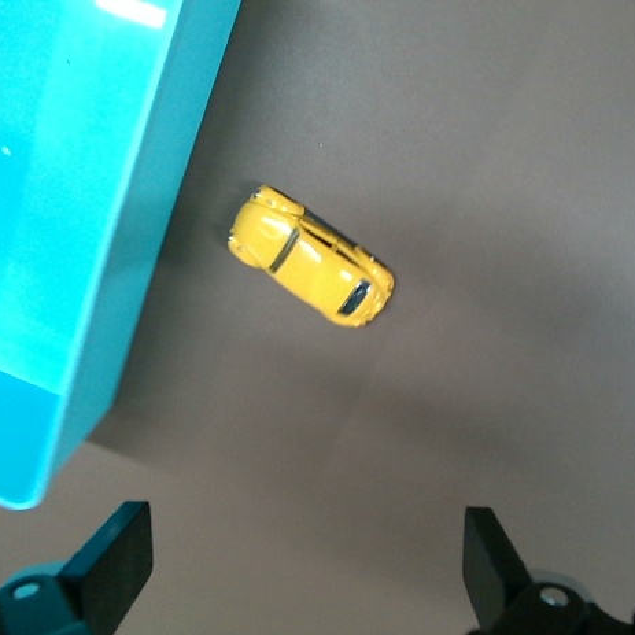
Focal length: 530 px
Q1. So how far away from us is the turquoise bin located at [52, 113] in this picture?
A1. 0.320 meters

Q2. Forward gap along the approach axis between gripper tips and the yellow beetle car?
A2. 0.159 meters

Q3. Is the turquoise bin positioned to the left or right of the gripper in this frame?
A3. left

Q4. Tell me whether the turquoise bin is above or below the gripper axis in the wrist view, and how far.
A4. 0.183 meters up

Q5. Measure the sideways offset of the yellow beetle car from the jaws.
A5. 0.028 meters to the left

